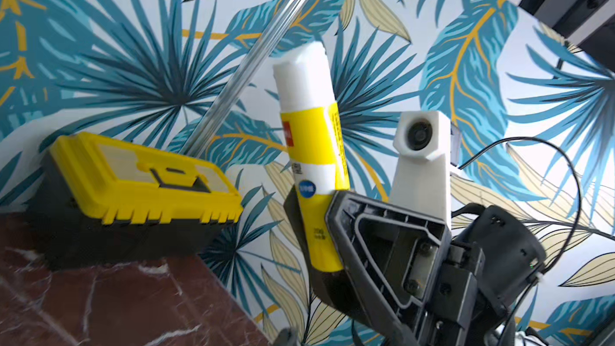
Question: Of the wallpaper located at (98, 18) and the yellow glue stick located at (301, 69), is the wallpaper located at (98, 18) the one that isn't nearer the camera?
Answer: Yes

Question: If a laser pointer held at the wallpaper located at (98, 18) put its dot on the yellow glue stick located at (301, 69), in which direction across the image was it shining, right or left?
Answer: Right

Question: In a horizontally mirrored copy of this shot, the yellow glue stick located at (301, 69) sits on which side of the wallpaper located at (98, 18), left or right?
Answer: Left

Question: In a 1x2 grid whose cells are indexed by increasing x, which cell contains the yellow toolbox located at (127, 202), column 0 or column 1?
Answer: Column 0

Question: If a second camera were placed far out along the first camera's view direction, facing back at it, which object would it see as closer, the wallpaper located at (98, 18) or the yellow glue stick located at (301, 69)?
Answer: The wallpaper

